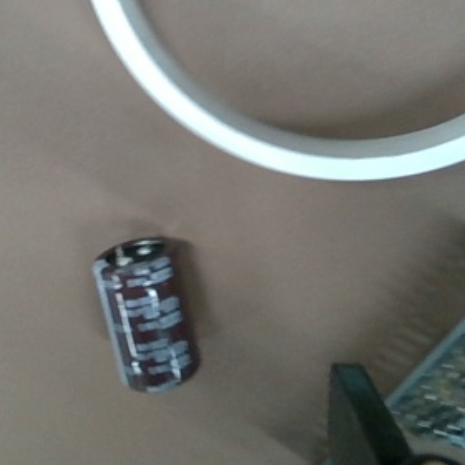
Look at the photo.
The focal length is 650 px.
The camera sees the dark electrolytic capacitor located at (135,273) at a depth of 21.6 centimeters.
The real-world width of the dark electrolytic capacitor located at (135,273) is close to 2.7 centimeters.
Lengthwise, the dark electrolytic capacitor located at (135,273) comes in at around 5.1 centimeters.
